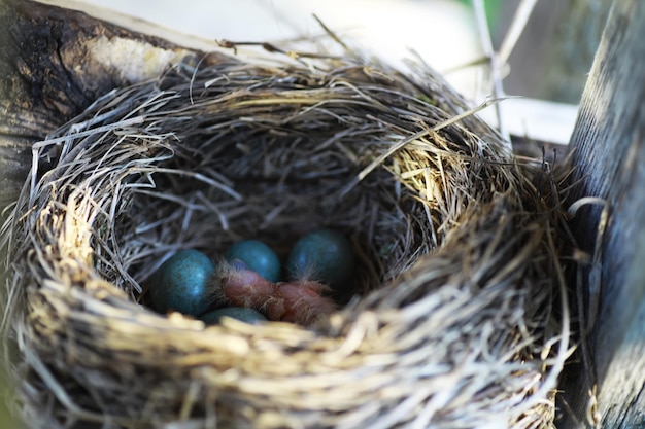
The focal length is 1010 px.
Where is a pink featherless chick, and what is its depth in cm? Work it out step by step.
Location: (272, 294)
Opposite edges: (215, 280), (334, 311)
Size in the image = sqrt((334 - 215)^2 + (311 - 280)^2) = 123 px
Real size: about 4.3 cm
Depth = focal length * real size / size in the image = 1010 * 4.3 / 123 = 35.3 cm
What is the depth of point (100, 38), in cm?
36.1
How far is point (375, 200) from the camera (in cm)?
40.2
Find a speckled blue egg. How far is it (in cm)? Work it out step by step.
Location: (182, 283)
Opposite edges: (164, 312), (202, 253)
Size in the image = sqrt((202 - 164)^2 + (312 - 253)^2) = 70 px
Real size: about 2.5 cm
Depth = focal length * real size / size in the image = 1010 * 2.5 / 70 = 36.1 cm
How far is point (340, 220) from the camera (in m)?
0.411
